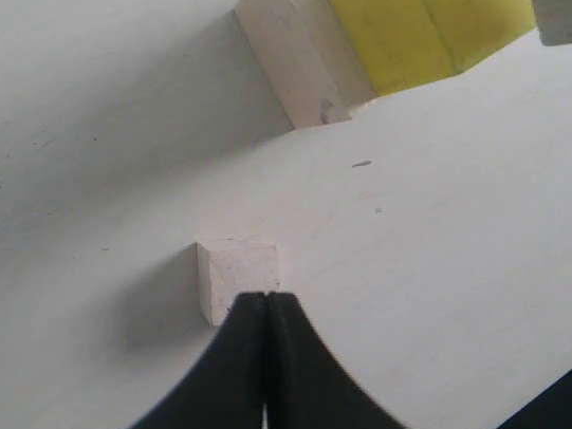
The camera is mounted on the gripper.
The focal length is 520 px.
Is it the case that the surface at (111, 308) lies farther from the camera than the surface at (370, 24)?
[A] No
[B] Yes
B
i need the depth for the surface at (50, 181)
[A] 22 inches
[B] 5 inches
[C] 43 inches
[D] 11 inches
D
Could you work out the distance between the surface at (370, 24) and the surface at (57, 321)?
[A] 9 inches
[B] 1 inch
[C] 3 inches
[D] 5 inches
A
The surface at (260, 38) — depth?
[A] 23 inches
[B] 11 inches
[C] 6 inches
B
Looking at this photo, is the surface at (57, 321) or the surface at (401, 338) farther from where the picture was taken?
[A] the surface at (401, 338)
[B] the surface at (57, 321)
A
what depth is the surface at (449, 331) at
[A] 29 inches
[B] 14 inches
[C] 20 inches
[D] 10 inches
B
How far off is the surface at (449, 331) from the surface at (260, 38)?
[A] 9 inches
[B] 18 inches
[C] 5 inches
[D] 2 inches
A
